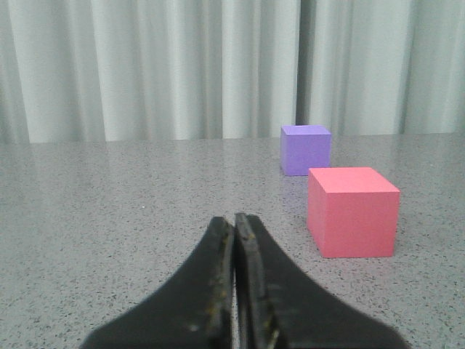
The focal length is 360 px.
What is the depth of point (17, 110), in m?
0.686
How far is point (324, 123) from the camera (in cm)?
73.0
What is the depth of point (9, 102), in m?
0.683
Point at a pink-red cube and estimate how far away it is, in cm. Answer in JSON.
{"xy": [352, 211], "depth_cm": 29.0}
